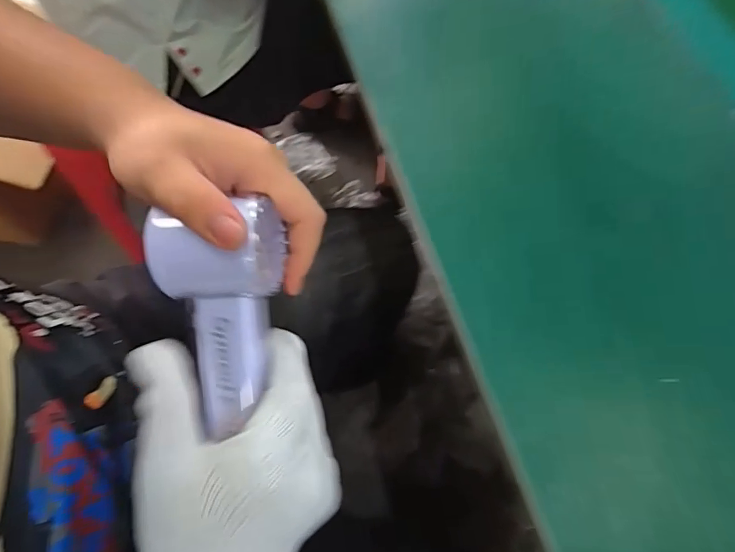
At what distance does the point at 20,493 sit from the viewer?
0.783 feet

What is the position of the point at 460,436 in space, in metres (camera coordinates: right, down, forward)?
(0.183, 0.314, 0.871)

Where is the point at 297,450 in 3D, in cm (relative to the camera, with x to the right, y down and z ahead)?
(-3.6, 8.9, 22.7)

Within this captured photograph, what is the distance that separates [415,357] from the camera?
932 millimetres

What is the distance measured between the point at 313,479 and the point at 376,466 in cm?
70.1

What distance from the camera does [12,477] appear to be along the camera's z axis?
240 mm

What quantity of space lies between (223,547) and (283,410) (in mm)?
73

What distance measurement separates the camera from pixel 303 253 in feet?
0.835

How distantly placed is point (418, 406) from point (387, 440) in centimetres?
9.1

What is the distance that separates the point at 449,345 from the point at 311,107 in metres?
0.729

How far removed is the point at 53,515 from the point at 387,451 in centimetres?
71.9

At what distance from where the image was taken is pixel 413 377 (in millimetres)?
921

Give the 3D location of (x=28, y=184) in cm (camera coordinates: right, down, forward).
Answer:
(-61.9, -16.7, 81.0)

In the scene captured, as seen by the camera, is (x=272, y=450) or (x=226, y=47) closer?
(x=272, y=450)

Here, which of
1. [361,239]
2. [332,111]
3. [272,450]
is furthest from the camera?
[332,111]

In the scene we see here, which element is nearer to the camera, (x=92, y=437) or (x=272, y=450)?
(x=272, y=450)

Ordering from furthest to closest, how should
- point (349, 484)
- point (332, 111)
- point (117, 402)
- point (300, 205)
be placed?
point (332, 111) > point (349, 484) > point (117, 402) > point (300, 205)

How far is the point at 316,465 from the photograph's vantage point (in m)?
0.243

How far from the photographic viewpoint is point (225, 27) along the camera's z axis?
529 mm

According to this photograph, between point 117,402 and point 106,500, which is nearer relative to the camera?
point 106,500

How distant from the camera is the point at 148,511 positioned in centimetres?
22.6

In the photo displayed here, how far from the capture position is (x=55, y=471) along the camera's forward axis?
9.69 inches

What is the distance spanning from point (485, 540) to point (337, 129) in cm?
99.9
